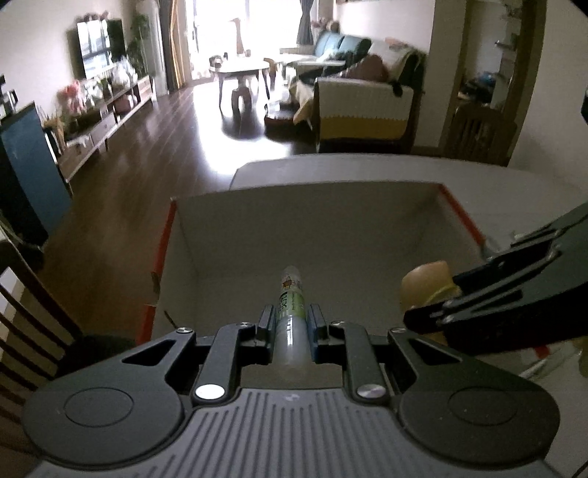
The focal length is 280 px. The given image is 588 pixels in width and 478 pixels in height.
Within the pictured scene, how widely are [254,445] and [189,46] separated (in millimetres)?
4971

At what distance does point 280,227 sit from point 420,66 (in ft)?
6.83

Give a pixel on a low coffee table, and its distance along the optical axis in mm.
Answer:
[239,70], 2544 mm

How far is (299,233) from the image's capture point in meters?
0.29

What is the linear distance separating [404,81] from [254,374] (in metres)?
2.13

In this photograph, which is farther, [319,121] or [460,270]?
[319,121]

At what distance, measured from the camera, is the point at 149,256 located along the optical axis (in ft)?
4.38

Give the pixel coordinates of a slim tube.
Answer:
(291, 313)

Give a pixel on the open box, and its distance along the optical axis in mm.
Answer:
(330, 228), 293 mm

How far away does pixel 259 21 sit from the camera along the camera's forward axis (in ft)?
10.60

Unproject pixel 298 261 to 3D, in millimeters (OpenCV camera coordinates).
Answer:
(7, 18, 318)

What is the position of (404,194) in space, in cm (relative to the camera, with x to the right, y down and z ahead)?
(11.9, -5.4, 27.0)

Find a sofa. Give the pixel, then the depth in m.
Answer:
(363, 107), 1.667 m

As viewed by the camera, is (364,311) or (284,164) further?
(284,164)

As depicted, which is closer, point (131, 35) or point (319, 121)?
point (319, 121)

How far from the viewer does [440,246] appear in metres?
0.28

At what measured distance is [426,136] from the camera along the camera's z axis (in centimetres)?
192.3

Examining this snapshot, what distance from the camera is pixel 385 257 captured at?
32.3cm

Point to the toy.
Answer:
(426, 290)

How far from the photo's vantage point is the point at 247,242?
0.29m

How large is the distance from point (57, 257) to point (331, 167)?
1762mm

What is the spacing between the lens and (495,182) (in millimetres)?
475
